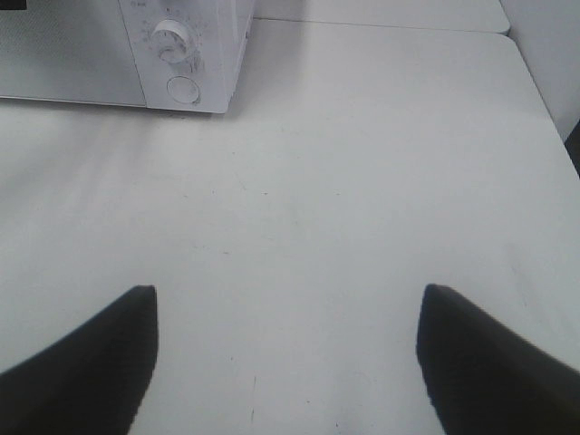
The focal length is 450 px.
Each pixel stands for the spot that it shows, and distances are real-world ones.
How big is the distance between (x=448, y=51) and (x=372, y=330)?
448 millimetres

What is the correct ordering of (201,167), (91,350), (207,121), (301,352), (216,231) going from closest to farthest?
(91,350)
(301,352)
(216,231)
(201,167)
(207,121)

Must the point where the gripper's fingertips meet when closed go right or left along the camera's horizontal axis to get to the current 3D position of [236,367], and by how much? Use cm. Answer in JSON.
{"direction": "left", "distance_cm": 4.2}

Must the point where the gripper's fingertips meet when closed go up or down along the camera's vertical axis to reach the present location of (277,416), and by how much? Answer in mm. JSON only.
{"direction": "down", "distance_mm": 126}

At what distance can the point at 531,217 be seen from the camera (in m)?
0.458

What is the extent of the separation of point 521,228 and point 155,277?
351 mm

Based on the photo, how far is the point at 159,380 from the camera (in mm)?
345

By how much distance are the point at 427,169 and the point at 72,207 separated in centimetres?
36.8

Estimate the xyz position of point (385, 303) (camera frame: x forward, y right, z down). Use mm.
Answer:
(390, 82, 89)

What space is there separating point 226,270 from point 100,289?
0.107 metres

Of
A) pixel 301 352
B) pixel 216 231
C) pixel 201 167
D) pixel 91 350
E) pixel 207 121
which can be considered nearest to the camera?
pixel 91 350

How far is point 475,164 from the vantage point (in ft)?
1.651

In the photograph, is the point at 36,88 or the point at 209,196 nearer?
the point at 209,196

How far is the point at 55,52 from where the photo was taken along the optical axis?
47.3 centimetres

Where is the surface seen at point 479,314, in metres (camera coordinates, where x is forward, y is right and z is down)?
(0.099, 0.041, 0.025)

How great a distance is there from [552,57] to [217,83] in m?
0.417

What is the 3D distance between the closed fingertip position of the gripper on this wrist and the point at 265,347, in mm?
258

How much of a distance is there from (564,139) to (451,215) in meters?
0.230

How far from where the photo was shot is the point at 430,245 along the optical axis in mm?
431

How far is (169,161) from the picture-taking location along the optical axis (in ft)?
1.613

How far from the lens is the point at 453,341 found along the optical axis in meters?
0.101

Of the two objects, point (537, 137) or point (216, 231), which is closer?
point (216, 231)

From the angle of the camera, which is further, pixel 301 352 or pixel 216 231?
pixel 216 231

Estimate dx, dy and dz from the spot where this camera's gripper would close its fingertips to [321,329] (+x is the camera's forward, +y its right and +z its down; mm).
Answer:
(253, 26, 76)

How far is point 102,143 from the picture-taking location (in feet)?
1.659

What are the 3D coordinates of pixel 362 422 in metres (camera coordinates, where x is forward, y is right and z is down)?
(0.329, 0.052, 0.161)

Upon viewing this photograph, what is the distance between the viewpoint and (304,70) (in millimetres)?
607
